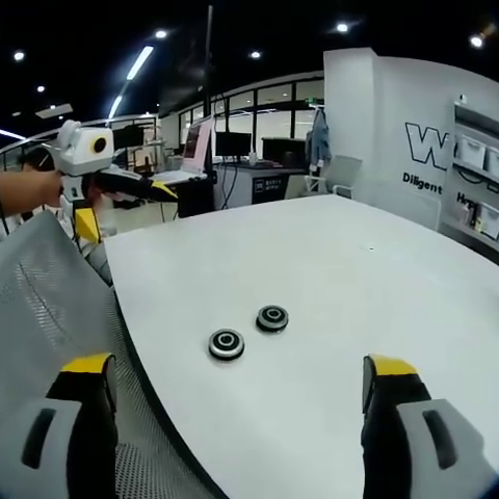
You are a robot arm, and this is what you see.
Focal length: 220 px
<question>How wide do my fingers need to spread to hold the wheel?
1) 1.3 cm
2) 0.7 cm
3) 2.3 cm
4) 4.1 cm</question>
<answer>4</answer>
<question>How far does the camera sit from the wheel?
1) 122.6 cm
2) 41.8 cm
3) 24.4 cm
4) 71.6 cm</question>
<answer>3</answer>
